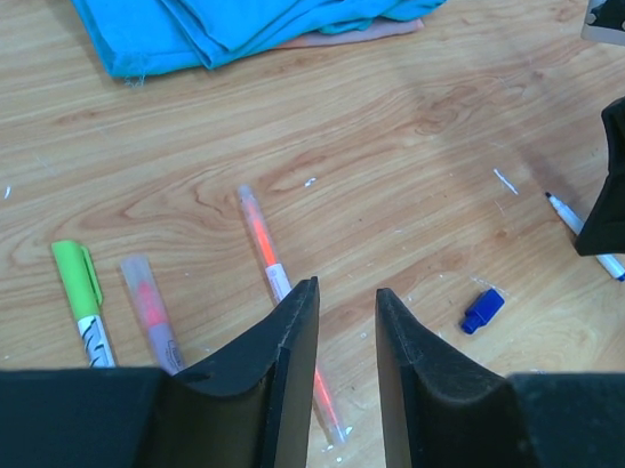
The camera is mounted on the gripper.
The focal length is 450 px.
If the image were flipped so that up becomes down, which side of the blue pen cap at x=489, y=303 would the light-green pen at x=72, y=257 be on, right or left? Answer in JSON.

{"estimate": "left"}

Which side edge of the image, right or left, would the white-barrelled pen at x=608, y=261 reach first if pushed sideways along the shortest route out? Answer in JSON.

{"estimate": "right"}

If you traced a finger across the picture starting from its right side, would it hit the orange highlighter pen at x=278, y=279 after the light-green pen at x=72, y=257? Answer in JSON.

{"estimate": "no"}

If the orange highlighter pen at x=278, y=279 tows the white-barrelled pen at x=608, y=261 behind it, which way is the pair heading in the image, right or left? Answer in JSON.

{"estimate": "left"}

Is nudging the blue pen cap at x=489, y=303 to the right in the camera frame the way to close the gap between it and the gripper? Answer in JSON.

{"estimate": "no"}

